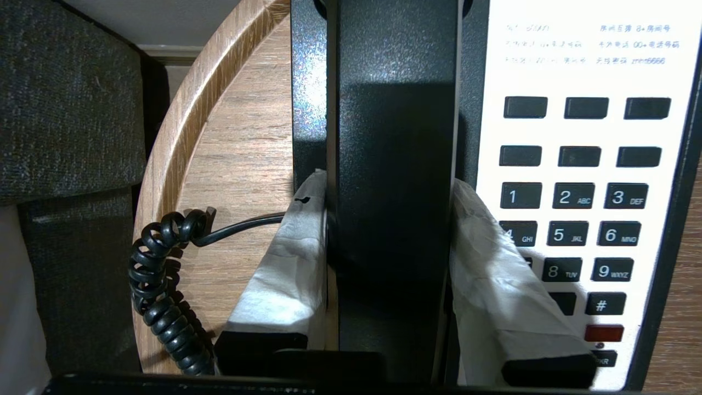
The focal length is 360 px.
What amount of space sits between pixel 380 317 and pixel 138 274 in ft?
0.379

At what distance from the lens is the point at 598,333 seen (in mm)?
149

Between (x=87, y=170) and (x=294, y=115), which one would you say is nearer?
(x=294, y=115)

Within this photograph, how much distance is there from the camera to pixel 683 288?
0.612 feet

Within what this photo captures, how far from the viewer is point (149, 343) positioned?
0.585 ft

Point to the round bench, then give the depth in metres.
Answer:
[181, 126], 0.172 metres

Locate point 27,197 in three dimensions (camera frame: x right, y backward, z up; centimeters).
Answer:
(-37.9, -41.4, 0.8)

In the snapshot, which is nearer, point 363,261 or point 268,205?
point 363,261

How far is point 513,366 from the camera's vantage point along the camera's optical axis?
7.1 cm

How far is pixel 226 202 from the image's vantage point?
17.6cm

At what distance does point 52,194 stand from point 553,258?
0.554 m

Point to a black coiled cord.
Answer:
(164,285)

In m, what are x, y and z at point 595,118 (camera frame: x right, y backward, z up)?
(0.091, -0.129, 0.032)

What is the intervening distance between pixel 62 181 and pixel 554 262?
55.9 cm

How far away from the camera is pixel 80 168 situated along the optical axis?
488mm

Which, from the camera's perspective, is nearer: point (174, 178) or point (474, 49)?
point (474, 49)

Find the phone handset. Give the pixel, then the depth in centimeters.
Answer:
(392,165), 11.3 centimeters

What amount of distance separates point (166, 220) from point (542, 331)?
0.154m

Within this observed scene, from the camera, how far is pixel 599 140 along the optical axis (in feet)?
0.430

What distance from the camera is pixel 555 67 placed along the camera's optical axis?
125 millimetres
